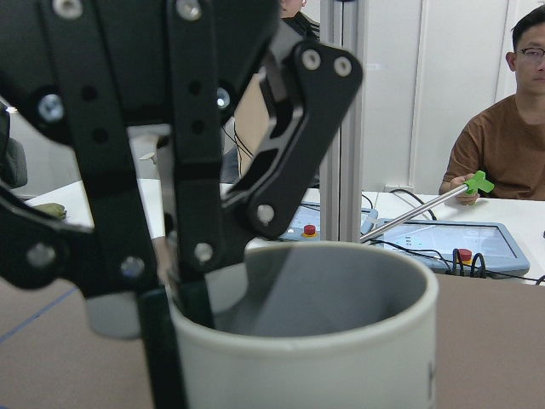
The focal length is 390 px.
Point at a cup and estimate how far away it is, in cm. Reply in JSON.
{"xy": [340, 340], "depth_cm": 8.7}
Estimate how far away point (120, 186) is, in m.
0.095
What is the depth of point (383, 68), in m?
2.294
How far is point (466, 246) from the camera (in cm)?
86.8
